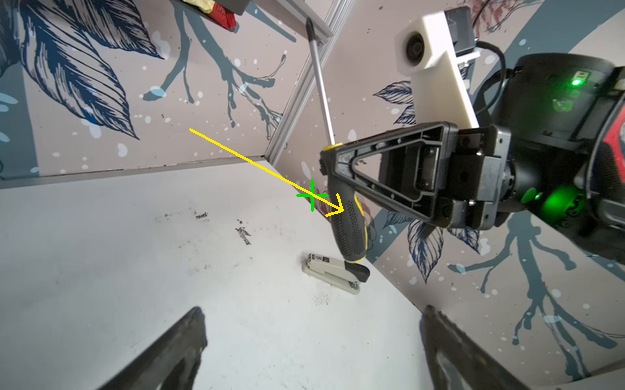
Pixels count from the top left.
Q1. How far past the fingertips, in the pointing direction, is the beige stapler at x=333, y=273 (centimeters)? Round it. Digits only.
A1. 30

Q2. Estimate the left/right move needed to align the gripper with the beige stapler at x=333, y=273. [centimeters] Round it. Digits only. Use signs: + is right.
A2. 5

